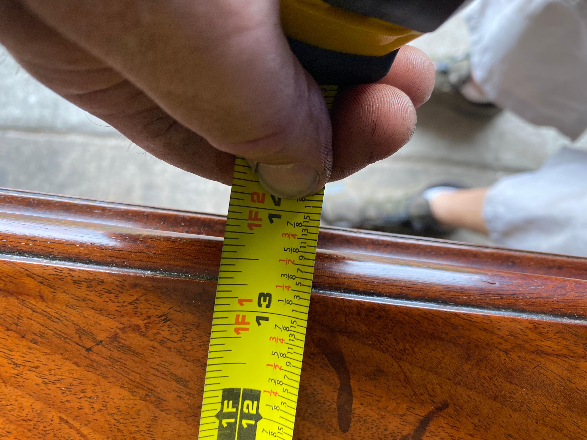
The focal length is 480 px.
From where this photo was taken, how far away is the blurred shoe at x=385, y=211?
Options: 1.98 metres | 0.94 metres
0.94 metres
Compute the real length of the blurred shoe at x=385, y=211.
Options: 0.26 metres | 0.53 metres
0.26 metres
